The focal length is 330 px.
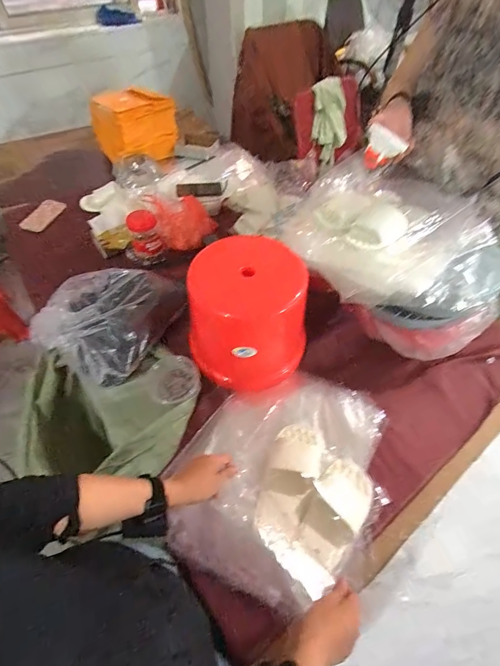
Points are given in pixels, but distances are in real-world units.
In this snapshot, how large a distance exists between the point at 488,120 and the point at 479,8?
217 millimetres

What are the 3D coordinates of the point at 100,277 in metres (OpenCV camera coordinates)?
(-0.394, -0.147, 0.871)

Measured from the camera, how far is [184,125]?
4.259ft

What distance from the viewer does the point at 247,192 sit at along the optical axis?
1141 millimetres

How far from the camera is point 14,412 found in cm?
137.1

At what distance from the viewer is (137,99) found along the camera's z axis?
3.884 feet

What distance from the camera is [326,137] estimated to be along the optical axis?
1.449 meters

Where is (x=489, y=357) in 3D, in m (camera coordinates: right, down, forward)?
(0.593, 0.061, 0.816)

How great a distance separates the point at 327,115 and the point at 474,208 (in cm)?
92.2

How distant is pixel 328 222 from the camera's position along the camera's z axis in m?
0.770

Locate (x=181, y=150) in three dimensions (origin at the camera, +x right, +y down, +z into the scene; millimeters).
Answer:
(-280, -742, 1341)

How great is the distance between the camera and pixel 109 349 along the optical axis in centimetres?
73.1

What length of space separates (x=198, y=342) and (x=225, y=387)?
0.407ft

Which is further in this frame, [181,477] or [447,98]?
[447,98]

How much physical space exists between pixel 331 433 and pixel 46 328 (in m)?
0.699

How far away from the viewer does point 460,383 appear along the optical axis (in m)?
0.777

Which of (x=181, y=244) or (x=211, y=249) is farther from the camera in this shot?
(x=181, y=244)

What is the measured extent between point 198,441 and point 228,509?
0.150m

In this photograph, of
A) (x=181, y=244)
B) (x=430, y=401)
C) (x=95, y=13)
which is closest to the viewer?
(x=430, y=401)

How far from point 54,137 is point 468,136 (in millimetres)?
1481

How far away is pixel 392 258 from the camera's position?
654 millimetres

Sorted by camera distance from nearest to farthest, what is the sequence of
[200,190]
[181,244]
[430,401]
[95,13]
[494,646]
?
[494,646] → [430,401] → [181,244] → [200,190] → [95,13]

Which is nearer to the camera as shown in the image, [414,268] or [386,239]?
[414,268]
